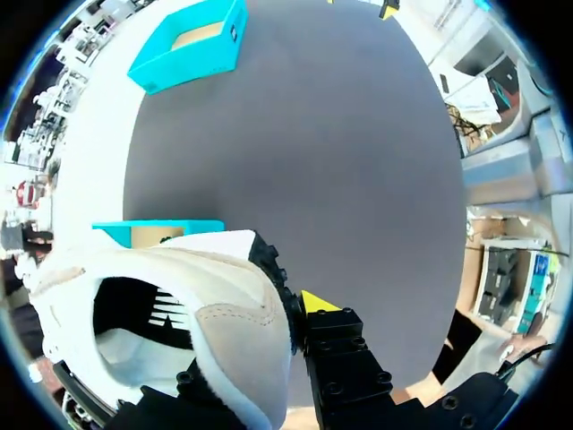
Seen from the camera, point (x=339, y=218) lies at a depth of 36.9 cm.
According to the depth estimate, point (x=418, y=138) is 36.0 cm from the camera.
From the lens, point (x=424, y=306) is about 35.8 cm away.
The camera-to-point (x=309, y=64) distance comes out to 37.2 cm.
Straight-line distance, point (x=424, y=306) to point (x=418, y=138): 43.7 cm.
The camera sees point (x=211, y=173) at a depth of 38.0 cm.
